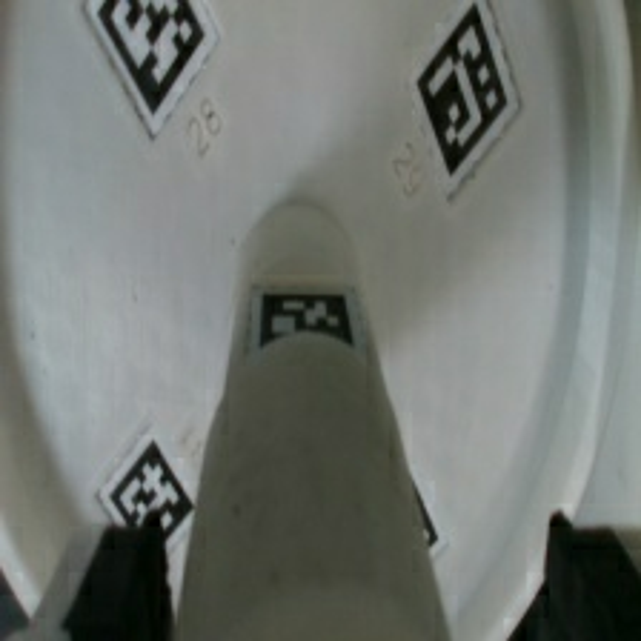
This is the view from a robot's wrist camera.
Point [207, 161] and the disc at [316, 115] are 0.03 metres apart.
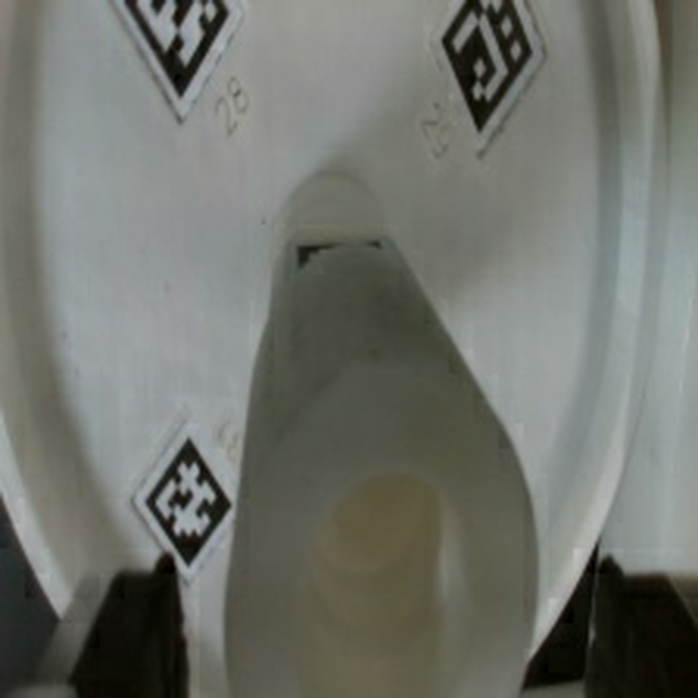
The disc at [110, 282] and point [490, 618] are 0.13 metres apart.
